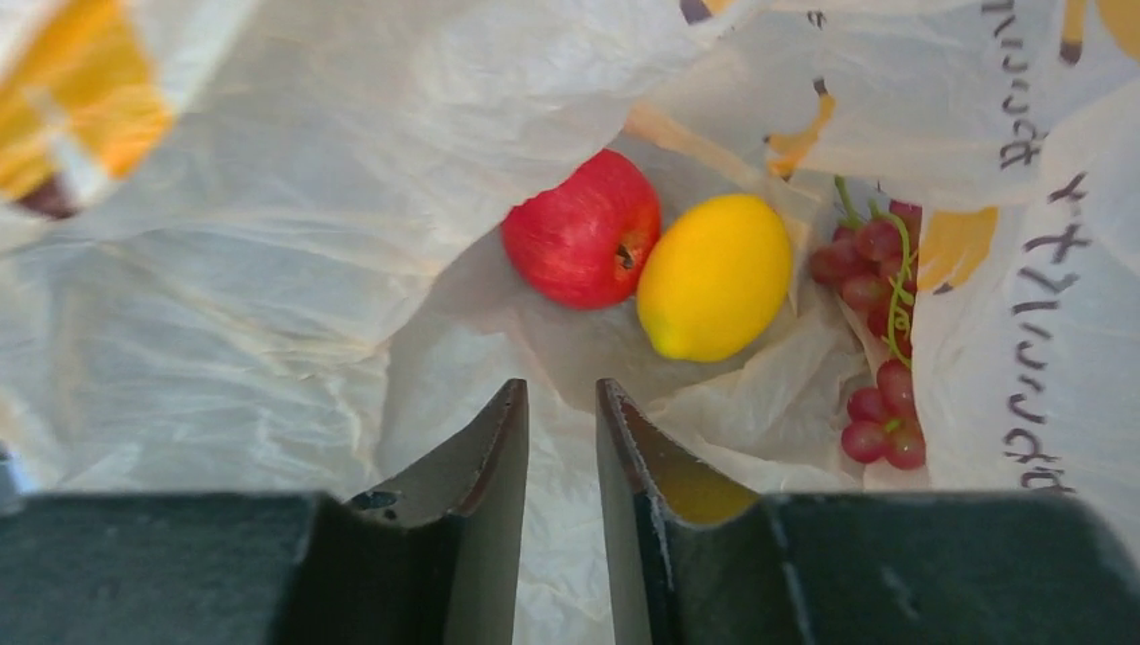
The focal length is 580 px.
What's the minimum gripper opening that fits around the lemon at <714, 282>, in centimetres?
7.7 cm
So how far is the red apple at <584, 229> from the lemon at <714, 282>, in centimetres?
6.1 cm
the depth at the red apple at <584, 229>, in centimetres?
25.3 cm
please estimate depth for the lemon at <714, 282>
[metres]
0.248 m
